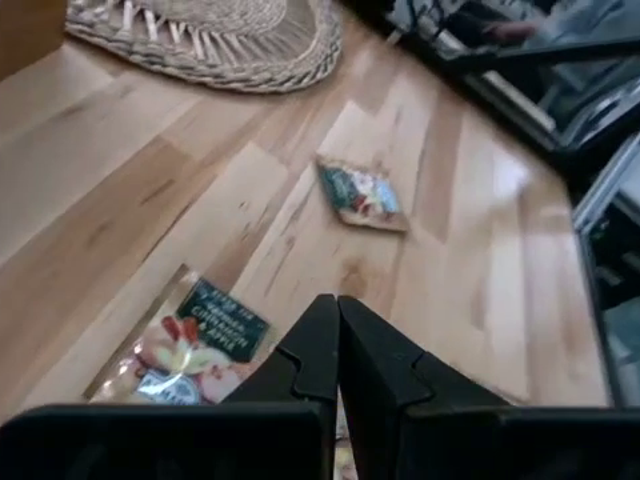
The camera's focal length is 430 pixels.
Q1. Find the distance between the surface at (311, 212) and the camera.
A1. Approximately 297 mm.

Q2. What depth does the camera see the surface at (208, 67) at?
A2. The depth is 315 mm.

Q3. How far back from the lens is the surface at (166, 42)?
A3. Maybe 308 mm.

